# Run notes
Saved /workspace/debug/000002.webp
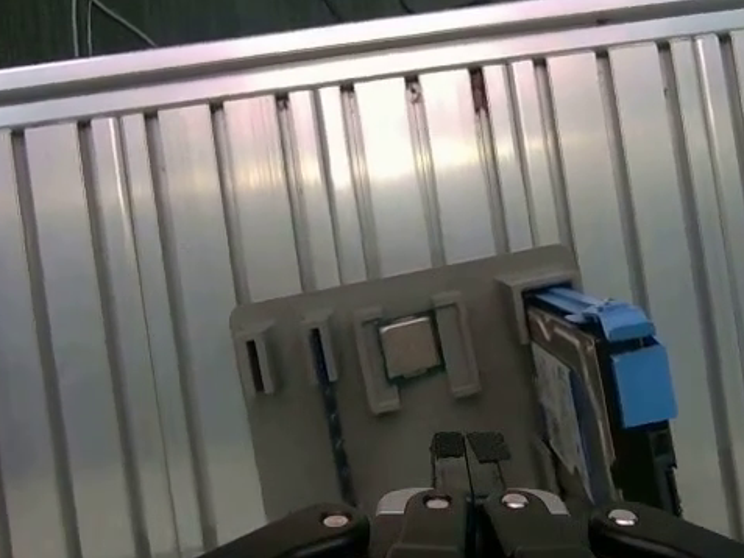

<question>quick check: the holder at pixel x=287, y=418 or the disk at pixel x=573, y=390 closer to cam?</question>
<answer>The disk</answer>
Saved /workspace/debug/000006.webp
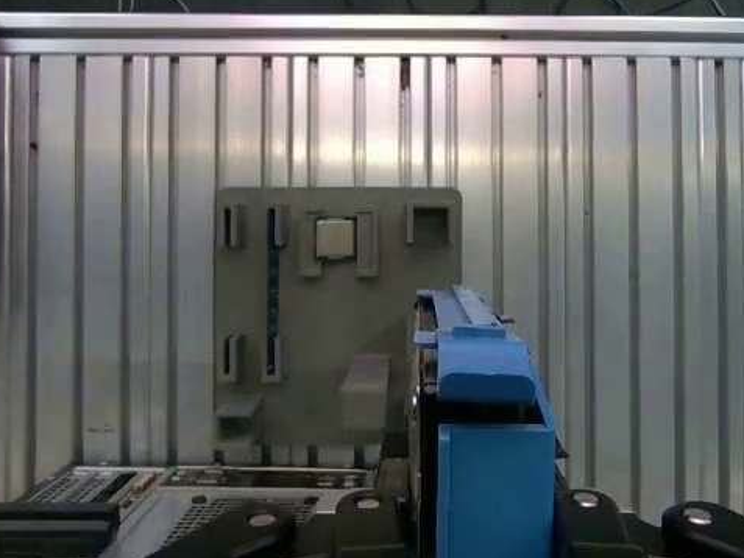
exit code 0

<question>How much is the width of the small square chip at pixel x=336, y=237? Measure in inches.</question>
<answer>1.3 inches</answer>
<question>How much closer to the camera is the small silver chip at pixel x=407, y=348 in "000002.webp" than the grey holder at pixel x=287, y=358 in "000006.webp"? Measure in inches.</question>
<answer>6.5 inches</answer>
